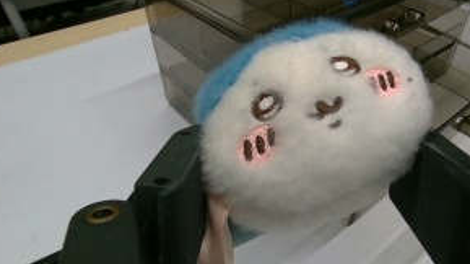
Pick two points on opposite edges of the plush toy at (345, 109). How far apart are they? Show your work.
Physical size ≈ 6.1 cm
Edges: (204, 170), (423, 76)
Apparent size = √((423 - 204)² + (170 - 76)²) = 238 px
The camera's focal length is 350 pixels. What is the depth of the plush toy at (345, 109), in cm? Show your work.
Distance = focal length · physical size / apparent size = 350 · 6.1 / 238 = 9.0 cm
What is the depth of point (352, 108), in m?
0.084
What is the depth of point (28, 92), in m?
0.316
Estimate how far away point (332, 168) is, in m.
0.083
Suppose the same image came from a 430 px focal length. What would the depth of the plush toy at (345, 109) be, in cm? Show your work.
Distance = focal length · physical size / apparent size = 430 · 6.1 / 238 = 11.0 cm
